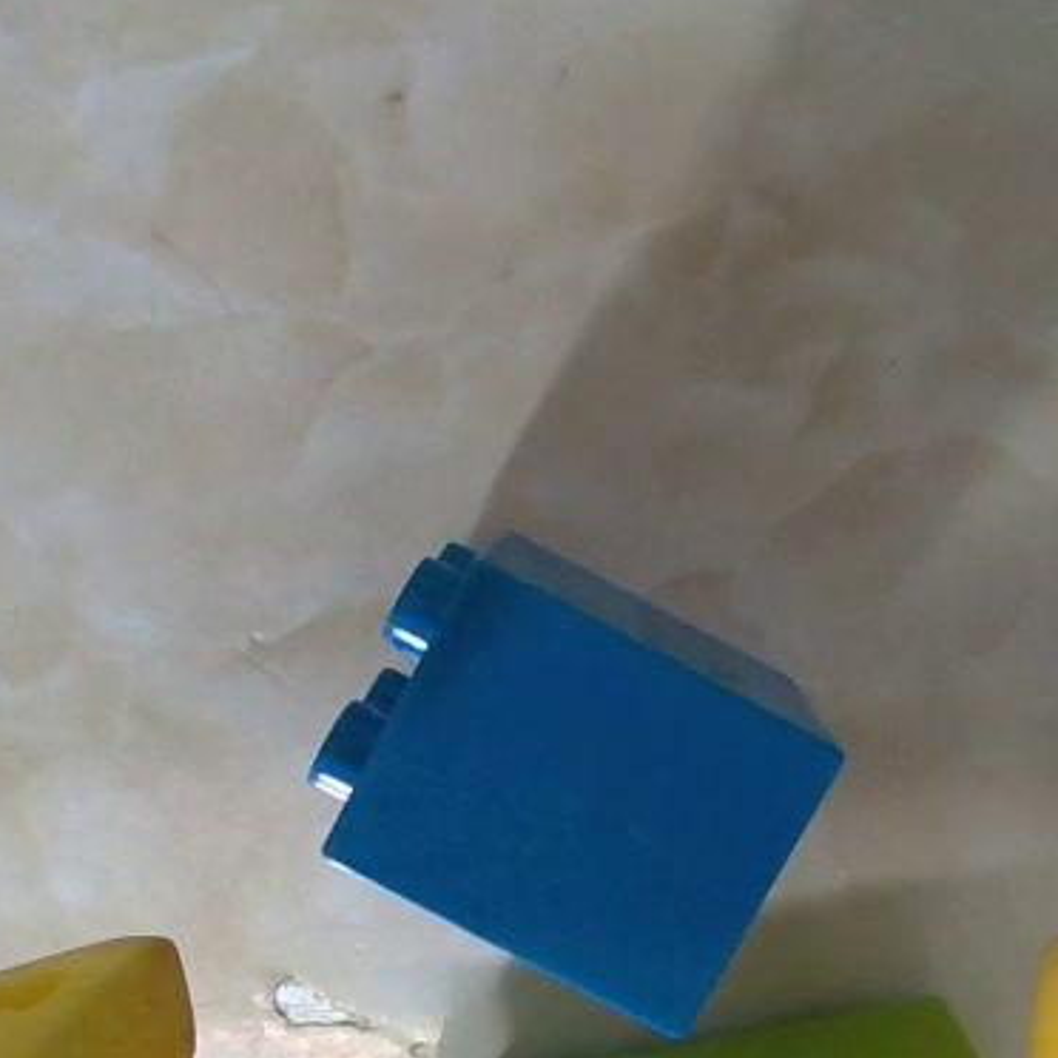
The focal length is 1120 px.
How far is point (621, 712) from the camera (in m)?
0.10
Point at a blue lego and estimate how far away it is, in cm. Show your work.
Pixel: (590, 780)
Opposite edges: (383, 675), (771, 879)
Size in the image = √((771 - 383)² + (879 - 675)²) = 438 px
Real size ≈ 4.1 cm
Depth = focal length × real size / size in the image = 1120 × 4.1 / 438 = 10.5 cm
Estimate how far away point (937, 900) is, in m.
0.14
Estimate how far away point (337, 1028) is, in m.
0.14
